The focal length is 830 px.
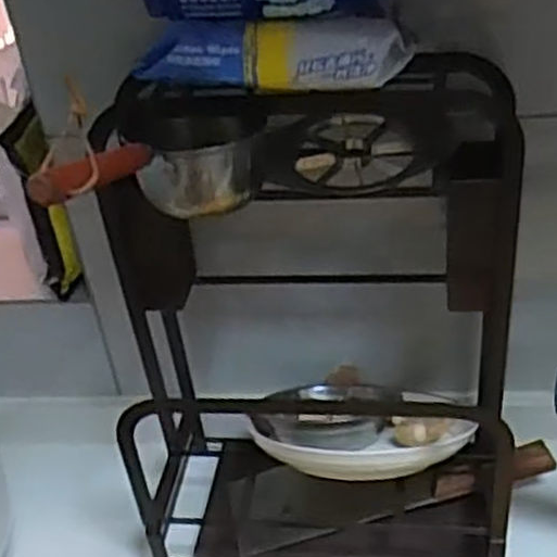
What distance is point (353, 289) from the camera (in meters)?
0.906

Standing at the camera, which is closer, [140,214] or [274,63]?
[274,63]

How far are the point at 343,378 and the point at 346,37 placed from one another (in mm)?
365

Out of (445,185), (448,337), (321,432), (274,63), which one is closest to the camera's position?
(274,63)

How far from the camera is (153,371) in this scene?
713 millimetres

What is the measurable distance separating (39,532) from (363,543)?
28.7cm

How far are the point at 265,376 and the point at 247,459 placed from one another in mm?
115

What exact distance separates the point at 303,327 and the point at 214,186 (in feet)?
1.296

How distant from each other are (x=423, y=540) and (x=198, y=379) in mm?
284

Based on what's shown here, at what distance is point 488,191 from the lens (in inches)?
22.40

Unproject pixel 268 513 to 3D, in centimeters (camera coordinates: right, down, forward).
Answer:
(-0.9, 21.8, 76.1)

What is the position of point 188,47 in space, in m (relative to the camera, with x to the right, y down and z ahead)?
(-0.056, -0.144, 0.530)

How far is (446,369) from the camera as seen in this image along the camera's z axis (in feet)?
2.605

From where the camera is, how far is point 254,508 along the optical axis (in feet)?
2.491

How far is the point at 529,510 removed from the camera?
2.482 ft

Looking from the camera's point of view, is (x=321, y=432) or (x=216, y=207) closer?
(x=216, y=207)

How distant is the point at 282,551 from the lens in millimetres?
729

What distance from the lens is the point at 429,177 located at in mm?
587

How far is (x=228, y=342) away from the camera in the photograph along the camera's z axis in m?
0.947

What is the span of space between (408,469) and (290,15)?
0.362 meters

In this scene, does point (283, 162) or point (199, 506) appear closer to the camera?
point (283, 162)

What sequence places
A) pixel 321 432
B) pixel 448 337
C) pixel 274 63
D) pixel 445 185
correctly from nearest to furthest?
1. pixel 274 63
2. pixel 445 185
3. pixel 321 432
4. pixel 448 337

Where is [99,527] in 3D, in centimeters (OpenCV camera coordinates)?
(-16.2, 22.5, 74.6)
